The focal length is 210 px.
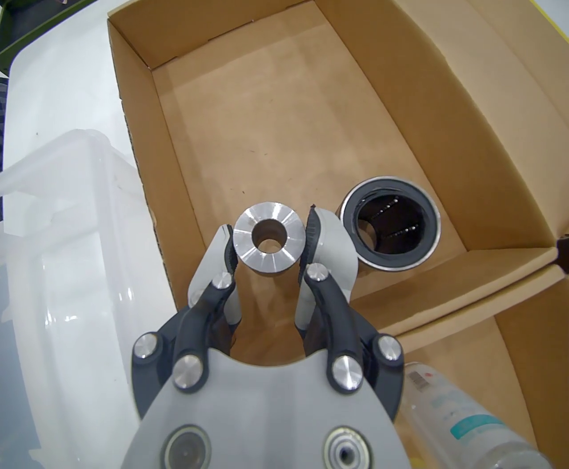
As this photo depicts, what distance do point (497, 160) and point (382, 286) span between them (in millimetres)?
110

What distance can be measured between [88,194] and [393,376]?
28.5cm

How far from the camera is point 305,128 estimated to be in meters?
0.20

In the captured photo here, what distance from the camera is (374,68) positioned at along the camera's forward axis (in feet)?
0.59

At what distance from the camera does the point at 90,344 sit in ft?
0.63

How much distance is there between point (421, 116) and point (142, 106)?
0.750 ft

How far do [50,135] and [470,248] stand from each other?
460 millimetres

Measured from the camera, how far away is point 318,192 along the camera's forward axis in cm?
18.5

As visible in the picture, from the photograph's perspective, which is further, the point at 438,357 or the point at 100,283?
the point at 100,283

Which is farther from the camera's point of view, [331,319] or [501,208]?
[501,208]

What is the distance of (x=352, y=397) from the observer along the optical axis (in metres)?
0.05

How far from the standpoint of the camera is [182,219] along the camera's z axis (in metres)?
0.17

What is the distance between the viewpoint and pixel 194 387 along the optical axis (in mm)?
53

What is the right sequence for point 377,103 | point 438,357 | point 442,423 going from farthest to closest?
point 377,103 > point 438,357 > point 442,423

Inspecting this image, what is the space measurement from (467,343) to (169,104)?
347 millimetres

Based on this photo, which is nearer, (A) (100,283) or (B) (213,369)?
(B) (213,369)

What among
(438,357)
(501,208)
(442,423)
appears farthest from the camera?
(438,357)

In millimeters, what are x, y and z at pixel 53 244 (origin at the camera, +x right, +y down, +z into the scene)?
(-236, 21, 212)

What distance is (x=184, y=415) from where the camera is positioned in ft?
0.16

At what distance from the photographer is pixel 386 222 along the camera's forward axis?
0.465ft

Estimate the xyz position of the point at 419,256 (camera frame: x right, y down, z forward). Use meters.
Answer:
(0.070, 0.015, 0.101)

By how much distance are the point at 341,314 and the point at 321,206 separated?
0.12 meters

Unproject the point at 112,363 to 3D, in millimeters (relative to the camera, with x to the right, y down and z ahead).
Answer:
(-153, 129, 187)
